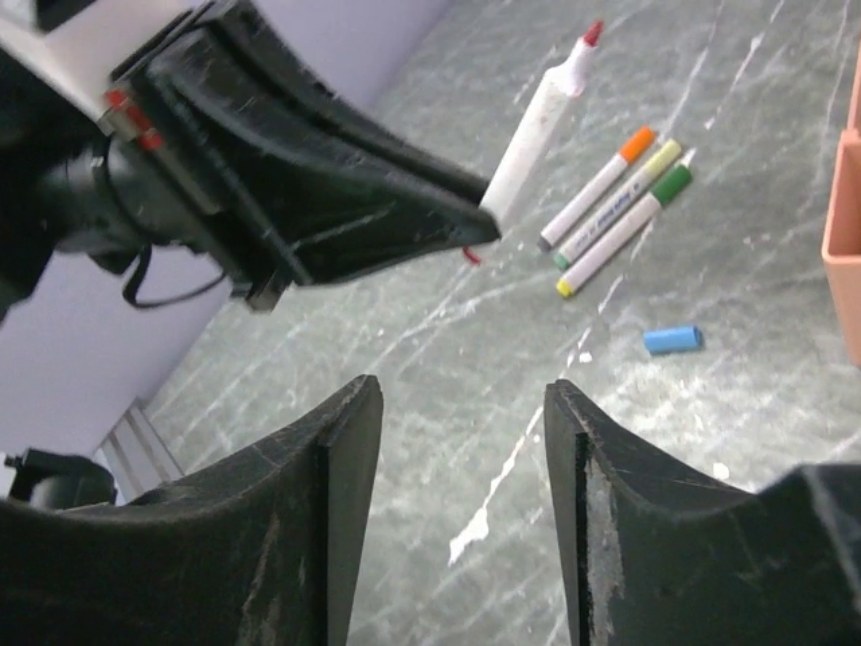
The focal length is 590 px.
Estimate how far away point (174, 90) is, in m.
0.183
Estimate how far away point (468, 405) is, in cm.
40.9
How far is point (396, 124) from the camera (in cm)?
71.7
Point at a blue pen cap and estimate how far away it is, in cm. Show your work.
Location: (678, 339)
Edges: (645, 343), (701, 336)
Size in the image = sqrt((701 - 645)**2 + (343 - 336)**2) = 56 px
True size ~ 3.2 cm
Depth = focal length * true size / size in the image = 590 * 3.2 / 56 = 33.7 cm
